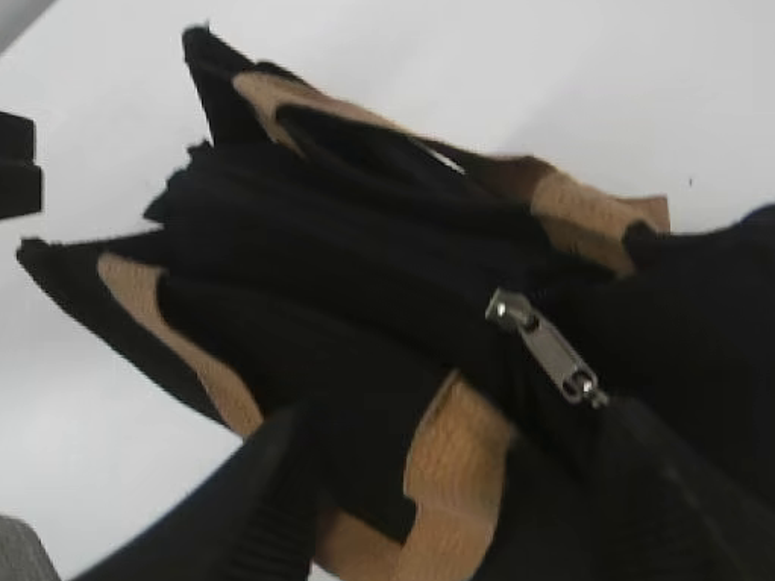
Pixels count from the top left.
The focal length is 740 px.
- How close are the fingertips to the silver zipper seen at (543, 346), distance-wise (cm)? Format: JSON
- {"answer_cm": 7.3}
